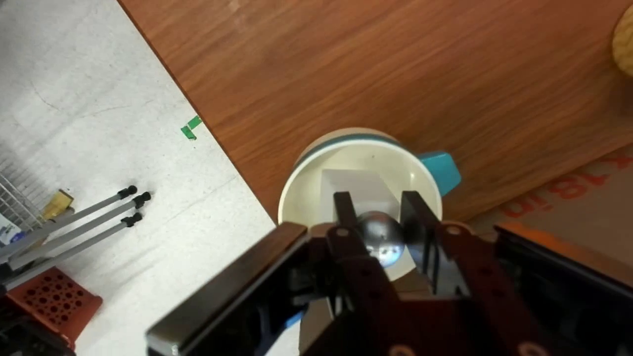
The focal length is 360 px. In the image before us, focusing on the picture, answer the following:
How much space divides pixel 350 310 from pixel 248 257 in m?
0.038

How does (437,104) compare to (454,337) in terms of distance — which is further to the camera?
(437,104)

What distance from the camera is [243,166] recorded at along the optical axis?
328 millimetres

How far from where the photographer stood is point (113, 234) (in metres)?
1.217

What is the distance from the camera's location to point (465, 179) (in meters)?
0.324

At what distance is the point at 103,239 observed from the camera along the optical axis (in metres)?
1.115

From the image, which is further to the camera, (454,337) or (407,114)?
(407,114)

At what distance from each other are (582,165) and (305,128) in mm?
244

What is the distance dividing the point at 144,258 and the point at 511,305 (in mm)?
1343

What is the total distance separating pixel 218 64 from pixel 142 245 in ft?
3.623

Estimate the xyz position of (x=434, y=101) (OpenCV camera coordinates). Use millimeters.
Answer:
(97, -65, 300)

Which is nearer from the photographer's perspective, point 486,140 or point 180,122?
point 486,140

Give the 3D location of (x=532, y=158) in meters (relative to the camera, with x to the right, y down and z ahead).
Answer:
(0.187, -0.018, 0.315)

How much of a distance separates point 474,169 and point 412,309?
260 mm

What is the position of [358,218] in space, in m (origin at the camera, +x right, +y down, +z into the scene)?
(0.019, 0.018, 0.167)

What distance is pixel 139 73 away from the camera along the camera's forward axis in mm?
1037

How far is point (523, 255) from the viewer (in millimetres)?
115

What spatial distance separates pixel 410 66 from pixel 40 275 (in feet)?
4.610

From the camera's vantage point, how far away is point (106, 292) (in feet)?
4.273

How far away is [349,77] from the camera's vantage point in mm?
296

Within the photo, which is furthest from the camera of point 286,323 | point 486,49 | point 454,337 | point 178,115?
point 178,115

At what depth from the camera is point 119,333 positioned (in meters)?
1.367

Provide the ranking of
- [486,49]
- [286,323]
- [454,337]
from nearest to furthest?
1. [454,337]
2. [286,323]
3. [486,49]
